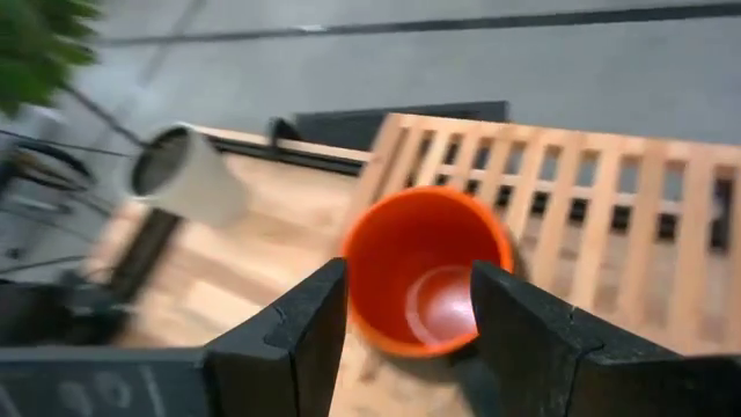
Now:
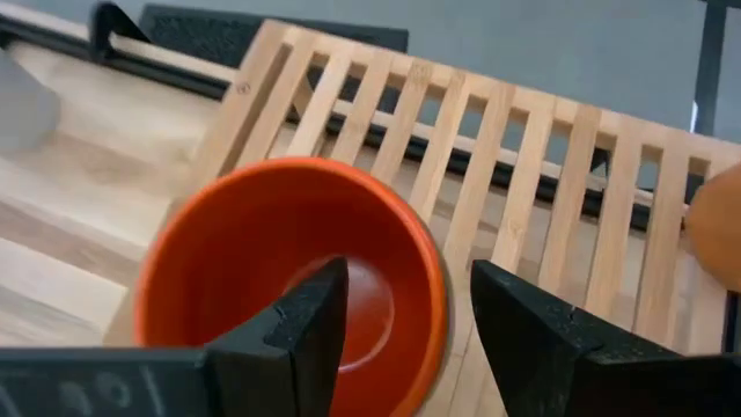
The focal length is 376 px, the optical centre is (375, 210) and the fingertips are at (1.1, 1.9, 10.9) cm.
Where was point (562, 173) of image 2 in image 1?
[634, 201]
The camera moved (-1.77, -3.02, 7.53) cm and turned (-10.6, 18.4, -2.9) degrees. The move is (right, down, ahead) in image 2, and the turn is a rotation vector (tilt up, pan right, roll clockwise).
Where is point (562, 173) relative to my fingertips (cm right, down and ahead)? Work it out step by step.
Same point in image 1: (634, 201)
Lens distortion: small
Without the rotation = (634, 201) rotated by (10.6, -18.4, 2.9) degrees = (488, 145)
Shift in x = 488 − 562 = -74 px
Pixels from centre = 488 − 375 = 113 px
Depth = (focal length × move right − pixels from centre × move ahead) / shift = (376 × (-1.77) − 113 × 7.53) / (-74) = (-665.52 − 850.89) / (-74) = -1516.41 / (-74) = 20.5 cm
Right of the camera = (x − centre x) × depth / focal length = (562 − 375) × 20.5 / 376 = 10.2 cm
Down from the camera = (y − centre y) × depth / focal length = (173 − 210) × 20.5 / 376 = -2.0 cm
Offset = (right, down, depth) − fingertips = (10.2, -2.0, 20.5) − (1.1, 1.9, 10.9) = (9.1, -3.9, 9.6) cm
Between the fingers? no
